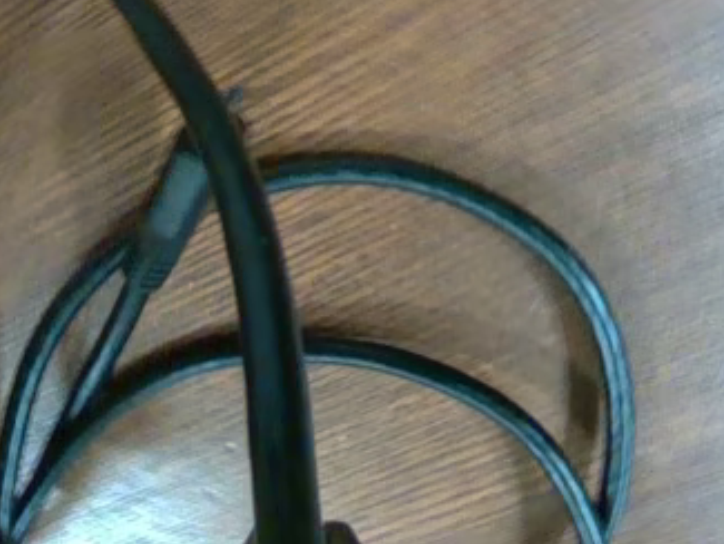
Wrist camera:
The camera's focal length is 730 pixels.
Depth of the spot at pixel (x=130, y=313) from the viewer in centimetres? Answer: 15.2
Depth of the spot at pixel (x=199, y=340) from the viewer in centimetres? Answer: 15.7
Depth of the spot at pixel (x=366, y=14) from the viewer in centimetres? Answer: 13.4
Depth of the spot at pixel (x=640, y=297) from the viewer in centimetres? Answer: 15.0
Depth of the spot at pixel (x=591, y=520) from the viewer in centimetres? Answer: 15.9
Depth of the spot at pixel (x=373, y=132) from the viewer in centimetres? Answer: 14.1
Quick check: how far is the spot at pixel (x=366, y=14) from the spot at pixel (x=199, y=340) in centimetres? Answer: 7.6
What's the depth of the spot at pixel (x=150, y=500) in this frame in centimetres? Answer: 17.2
